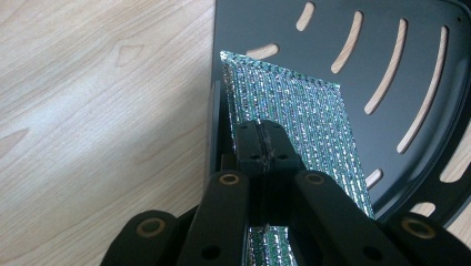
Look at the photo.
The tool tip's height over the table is 0.050 m.
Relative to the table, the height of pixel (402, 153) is 0.000 m.
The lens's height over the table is 0.160 m.
